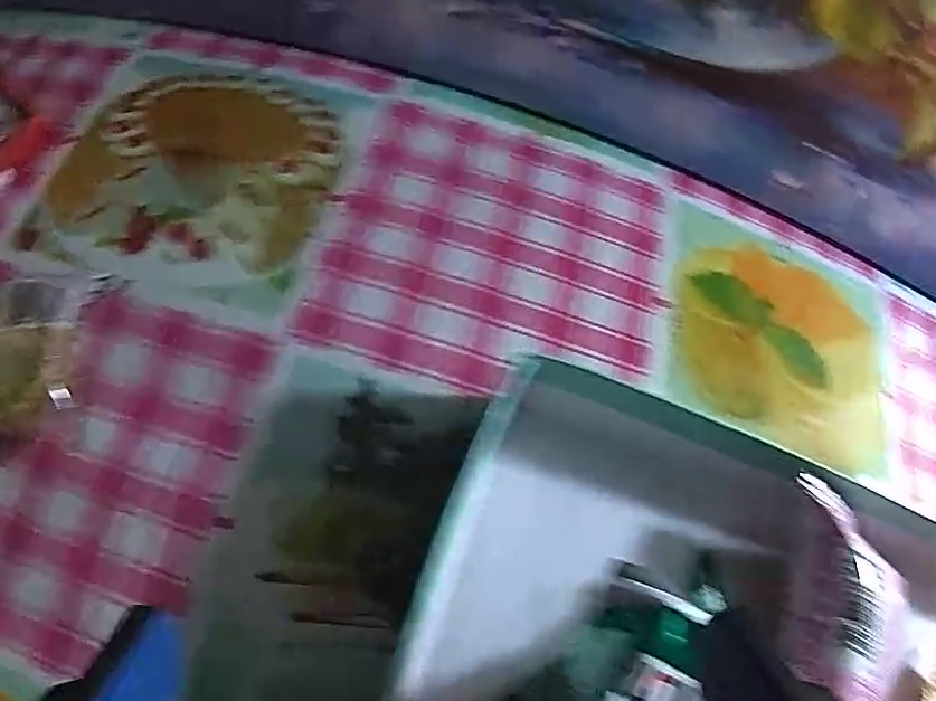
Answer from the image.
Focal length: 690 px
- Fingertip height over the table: 66 mm.
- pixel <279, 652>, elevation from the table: 0 mm.
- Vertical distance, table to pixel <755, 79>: 53 mm.
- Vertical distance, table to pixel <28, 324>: 20 mm.
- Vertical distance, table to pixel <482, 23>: 33 mm.
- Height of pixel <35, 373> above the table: 20 mm.
